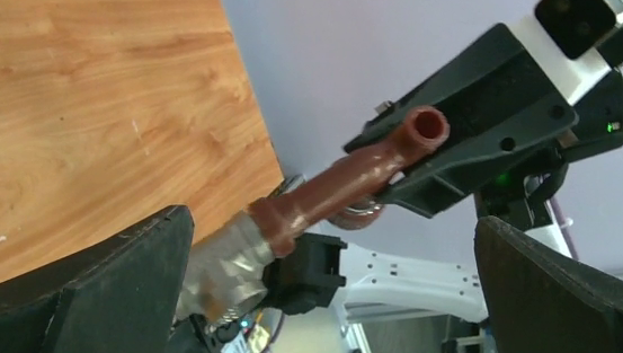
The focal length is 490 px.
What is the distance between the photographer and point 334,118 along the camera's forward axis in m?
0.865

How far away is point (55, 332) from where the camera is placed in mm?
80

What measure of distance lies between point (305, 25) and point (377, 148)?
25.48 inches

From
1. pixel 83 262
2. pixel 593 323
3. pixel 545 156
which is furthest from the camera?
pixel 545 156

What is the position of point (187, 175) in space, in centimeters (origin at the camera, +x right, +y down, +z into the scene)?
(-15.2, -0.2, 60.8)

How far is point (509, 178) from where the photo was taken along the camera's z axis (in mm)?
375

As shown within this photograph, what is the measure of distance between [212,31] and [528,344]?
27.60 inches

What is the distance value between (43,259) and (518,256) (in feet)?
1.341

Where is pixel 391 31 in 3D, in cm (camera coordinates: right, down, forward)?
(13.1, -23.7, 77.9)

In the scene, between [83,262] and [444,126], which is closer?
[83,262]

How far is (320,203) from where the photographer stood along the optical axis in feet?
0.697

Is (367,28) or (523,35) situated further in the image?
(367,28)

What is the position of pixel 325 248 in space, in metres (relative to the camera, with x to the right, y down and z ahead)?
(0.017, 0.085, 0.583)

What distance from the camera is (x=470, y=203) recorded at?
83.6 centimetres

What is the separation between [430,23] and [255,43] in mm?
307

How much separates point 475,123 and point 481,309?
1.187 feet

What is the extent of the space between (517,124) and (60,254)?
1.251ft

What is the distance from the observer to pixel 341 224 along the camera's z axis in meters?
0.246

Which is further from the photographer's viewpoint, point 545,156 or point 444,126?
point 545,156

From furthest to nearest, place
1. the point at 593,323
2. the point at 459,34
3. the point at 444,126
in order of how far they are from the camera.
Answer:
1. the point at 459,34
2. the point at 444,126
3. the point at 593,323

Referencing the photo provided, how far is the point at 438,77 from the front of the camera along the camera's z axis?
262 mm

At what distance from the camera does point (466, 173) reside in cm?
27.0

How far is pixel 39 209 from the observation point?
16.47 inches
